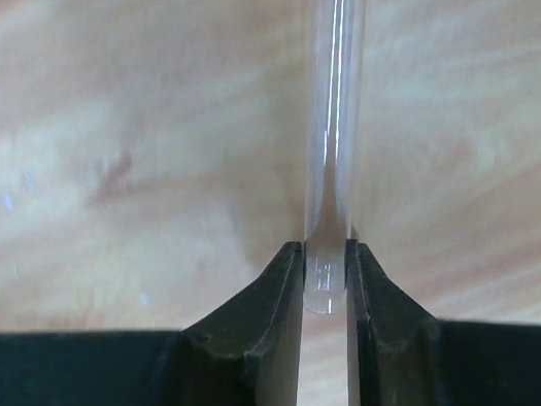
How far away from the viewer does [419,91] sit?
0.130 meters

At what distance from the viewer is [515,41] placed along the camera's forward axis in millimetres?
122

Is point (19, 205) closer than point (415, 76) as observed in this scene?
No

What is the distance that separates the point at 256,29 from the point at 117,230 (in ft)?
0.263

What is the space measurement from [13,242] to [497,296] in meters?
0.171

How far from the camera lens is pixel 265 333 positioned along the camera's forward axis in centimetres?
7.7

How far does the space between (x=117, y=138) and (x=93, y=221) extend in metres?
0.031

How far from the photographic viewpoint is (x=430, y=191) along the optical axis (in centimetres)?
14.1

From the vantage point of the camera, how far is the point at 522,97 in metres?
0.128

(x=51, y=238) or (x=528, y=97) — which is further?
(x=51, y=238)

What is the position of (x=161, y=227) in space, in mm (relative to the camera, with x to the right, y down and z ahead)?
(-36, 8, 154)

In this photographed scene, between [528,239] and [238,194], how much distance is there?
102mm

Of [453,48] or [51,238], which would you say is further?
[51,238]

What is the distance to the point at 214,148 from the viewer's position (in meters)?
0.142

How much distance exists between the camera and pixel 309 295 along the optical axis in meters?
0.161

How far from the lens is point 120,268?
16.1 centimetres

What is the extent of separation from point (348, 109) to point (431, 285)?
7.1 cm

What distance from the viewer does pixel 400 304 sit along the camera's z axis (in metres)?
0.089

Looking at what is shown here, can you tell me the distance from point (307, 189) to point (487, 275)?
0.074 m

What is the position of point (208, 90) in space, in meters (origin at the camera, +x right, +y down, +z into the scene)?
(-0.018, -0.034, 0.135)

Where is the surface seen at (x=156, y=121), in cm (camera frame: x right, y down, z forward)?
(-3.4, -2.5, 14.0)
